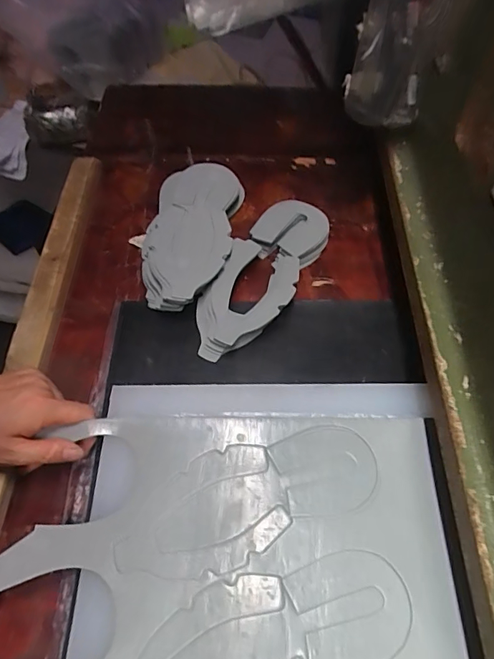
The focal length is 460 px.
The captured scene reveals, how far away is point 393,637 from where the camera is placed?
310mm

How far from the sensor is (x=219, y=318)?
464mm

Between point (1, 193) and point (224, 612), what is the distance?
4.640ft

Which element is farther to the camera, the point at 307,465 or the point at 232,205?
the point at 232,205

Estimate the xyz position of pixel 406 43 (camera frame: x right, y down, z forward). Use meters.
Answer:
(0.152, -0.273, 0.435)

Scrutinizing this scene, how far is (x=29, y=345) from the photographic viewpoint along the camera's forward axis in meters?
0.444

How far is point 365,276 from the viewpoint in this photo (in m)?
0.518

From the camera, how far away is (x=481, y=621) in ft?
0.913

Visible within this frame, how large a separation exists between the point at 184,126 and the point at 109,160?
0.419ft

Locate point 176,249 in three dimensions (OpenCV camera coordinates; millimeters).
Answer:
(-74, -84, 478)

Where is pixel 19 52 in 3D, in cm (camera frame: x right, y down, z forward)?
(-47.5, -57.8, 94.9)

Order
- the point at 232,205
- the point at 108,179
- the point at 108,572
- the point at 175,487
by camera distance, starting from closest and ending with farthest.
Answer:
the point at 108,572 < the point at 175,487 < the point at 232,205 < the point at 108,179

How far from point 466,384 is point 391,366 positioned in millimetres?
96

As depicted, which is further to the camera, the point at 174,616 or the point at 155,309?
the point at 155,309

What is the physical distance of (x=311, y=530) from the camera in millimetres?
351

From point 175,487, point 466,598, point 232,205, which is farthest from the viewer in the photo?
point 232,205

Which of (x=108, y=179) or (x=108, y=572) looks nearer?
(x=108, y=572)

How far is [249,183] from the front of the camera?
59.9 cm

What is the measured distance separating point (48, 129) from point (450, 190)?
23.59 inches

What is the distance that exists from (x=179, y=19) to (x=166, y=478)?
37.58 inches

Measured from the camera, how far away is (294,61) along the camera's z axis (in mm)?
888

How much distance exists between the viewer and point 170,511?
0.356 m

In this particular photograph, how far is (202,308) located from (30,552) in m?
0.255
